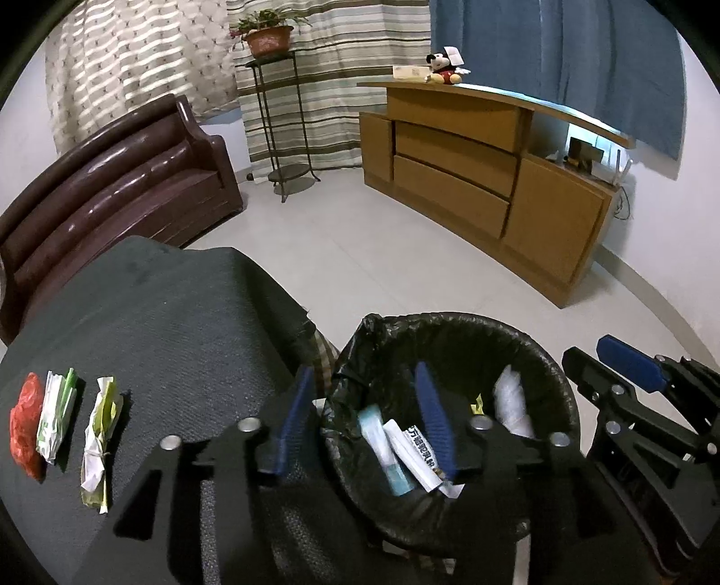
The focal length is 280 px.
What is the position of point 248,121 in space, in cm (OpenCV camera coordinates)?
(-81.5, -126.0, 149.5)

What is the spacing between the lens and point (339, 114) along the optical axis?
58.20 inches

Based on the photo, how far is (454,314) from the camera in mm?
273

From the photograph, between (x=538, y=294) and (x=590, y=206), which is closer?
(x=590, y=206)

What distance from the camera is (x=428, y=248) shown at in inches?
43.64

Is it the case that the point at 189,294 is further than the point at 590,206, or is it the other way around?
the point at 590,206

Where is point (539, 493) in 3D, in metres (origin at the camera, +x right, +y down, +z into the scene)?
(0.048, 0.053, 0.052)

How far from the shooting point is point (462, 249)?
109.2cm

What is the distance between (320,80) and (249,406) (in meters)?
1.87

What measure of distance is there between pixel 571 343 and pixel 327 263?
3.126 feet

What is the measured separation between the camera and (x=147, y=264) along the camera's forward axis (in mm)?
270

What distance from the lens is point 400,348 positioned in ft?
0.88

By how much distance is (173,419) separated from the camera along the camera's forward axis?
0.12 m

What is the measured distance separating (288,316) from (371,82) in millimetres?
1207

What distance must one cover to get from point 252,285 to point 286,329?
83 millimetres

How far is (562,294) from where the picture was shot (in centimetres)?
79.1
